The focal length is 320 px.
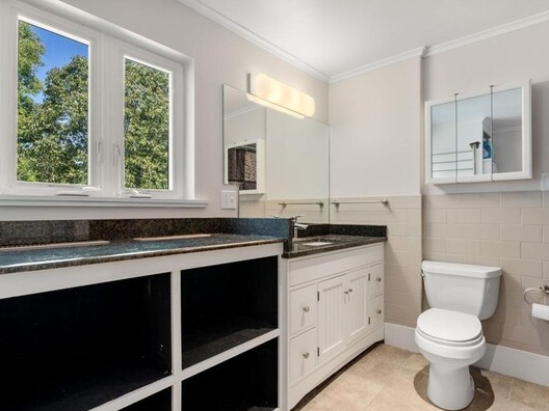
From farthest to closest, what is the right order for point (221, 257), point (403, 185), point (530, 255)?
1. point (403, 185)
2. point (530, 255)
3. point (221, 257)

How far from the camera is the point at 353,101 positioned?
8.93 feet

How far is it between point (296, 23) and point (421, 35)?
888 millimetres

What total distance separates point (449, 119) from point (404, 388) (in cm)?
182

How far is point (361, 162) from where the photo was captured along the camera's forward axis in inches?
104

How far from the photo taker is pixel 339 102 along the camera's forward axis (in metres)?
2.81

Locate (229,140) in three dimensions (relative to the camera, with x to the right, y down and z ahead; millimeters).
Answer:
(-282, -413, 2040)

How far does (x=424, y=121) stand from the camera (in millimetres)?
2340

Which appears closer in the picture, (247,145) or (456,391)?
(456,391)

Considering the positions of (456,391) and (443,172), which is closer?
(456,391)

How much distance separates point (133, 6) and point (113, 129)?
24.6 inches

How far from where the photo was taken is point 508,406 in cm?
166

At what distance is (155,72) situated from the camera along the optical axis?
6.09ft

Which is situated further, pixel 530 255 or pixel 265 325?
pixel 530 255

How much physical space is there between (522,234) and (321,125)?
1709mm

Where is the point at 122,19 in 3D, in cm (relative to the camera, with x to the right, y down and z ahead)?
(-75, -92, 161)

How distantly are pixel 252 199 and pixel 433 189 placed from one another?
4.42ft

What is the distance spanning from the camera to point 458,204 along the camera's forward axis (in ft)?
7.23

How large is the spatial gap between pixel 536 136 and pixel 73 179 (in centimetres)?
265

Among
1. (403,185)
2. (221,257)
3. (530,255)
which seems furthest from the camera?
(403,185)

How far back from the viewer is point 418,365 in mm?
2093

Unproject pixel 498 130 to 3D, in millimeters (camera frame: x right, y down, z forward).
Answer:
(1485, -498, 2032)

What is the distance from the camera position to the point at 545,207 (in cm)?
188
